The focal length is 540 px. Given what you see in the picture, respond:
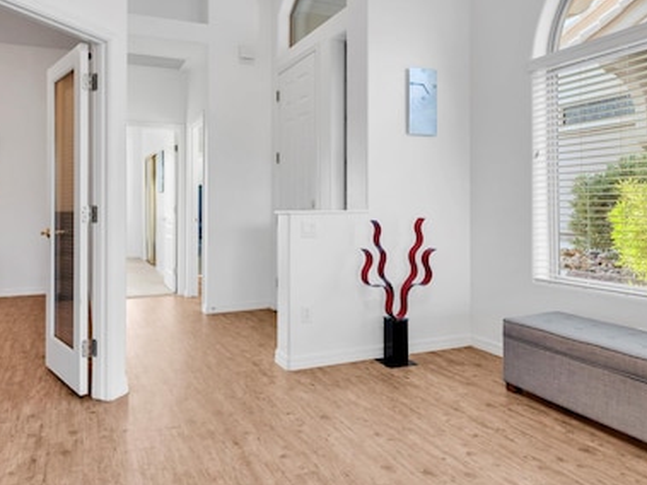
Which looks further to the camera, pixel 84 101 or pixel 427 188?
pixel 427 188

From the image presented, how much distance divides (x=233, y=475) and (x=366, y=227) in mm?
2073

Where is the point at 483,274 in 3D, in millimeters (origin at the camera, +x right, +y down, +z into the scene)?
(1233, 233, 4258)

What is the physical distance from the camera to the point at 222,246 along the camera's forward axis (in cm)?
555

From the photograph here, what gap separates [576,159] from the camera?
3.56 metres

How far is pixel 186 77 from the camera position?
6515 mm

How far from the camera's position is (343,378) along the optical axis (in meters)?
3.60

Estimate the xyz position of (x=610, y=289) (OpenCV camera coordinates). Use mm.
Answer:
(1723, 273, 3363)

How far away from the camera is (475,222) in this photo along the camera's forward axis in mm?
4307

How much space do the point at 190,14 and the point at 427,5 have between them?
311cm

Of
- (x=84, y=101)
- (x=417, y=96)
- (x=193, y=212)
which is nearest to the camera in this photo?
(x=84, y=101)

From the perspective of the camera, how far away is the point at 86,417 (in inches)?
114

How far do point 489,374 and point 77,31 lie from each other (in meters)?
3.27

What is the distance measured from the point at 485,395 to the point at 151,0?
5.25 metres

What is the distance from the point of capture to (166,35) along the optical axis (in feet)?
17.2

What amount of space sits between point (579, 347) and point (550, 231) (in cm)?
113

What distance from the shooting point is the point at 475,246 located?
432cm

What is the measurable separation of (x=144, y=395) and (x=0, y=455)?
868mm

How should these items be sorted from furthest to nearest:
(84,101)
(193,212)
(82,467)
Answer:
(193,212) > (84,101) > (82,467)

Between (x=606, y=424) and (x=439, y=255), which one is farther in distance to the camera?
(x=439, y=255)

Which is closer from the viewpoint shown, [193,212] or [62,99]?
[62,99]

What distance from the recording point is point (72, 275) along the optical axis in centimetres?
330

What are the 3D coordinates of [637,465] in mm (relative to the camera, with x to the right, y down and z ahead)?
(1352, 954, 2477)
